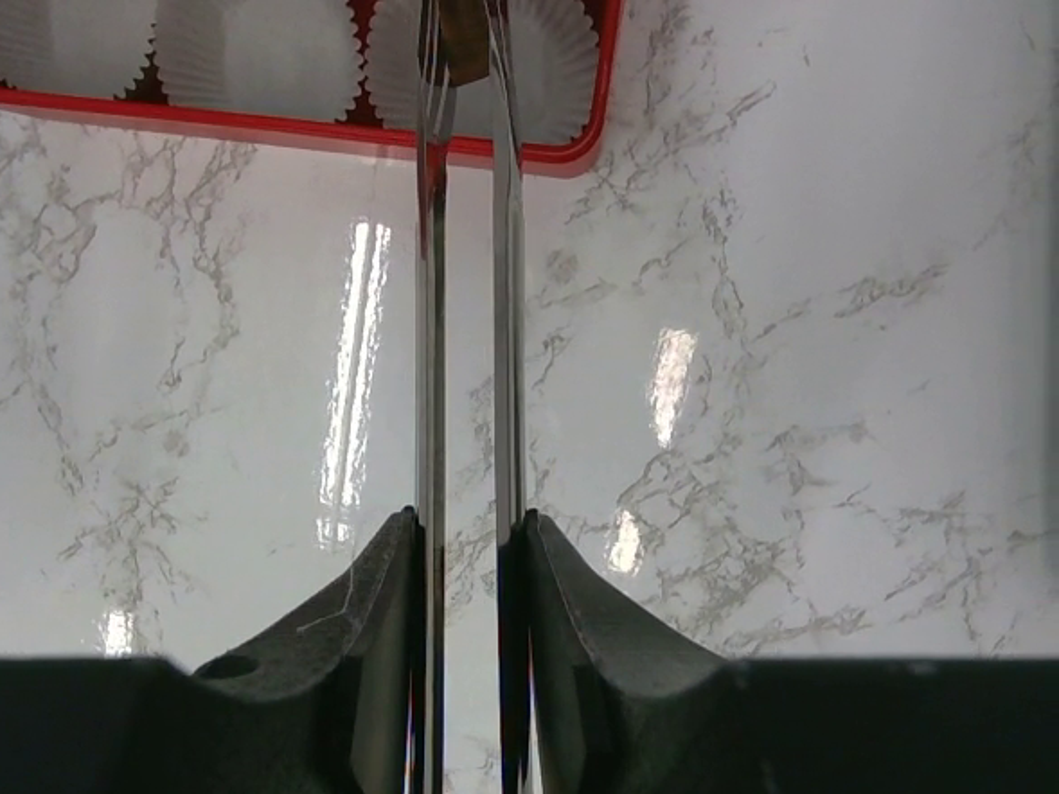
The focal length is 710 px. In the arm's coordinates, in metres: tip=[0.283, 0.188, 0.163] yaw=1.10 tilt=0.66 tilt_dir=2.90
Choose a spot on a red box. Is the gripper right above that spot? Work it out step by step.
Red box: at (270, 126)
Going straight down, the gripper lands at: (536, 401)
Error right in the picture ~ -0.081 m
Error up in the picture ~ 0.100 m
Picture right, in the arm's axes = (cos(yaw), sin(yaw)) = (cos(1.10), sin(1.10)) = (0.454, 0.891)
Picture up, in the arm's axes = (-sin(yaw), cos(yaw)) = (-0.891, 0.454)
Move = error right * picture right + error up * picture up = -0.081 * (0.454, 0.891) + 0.100 * (-0.891, 0.454) = (-0.126, -0.027) m
Goal = tip + move = (0.283, 0.188) + (-0.126, -0.027) = (0.157, 0.161) m
Length of the move = sqrt((-0.126)**2 + (-0.027)**2) = 0.129 m
Lined up (within 0.02 m)? 0.129 >= 0.02, so no
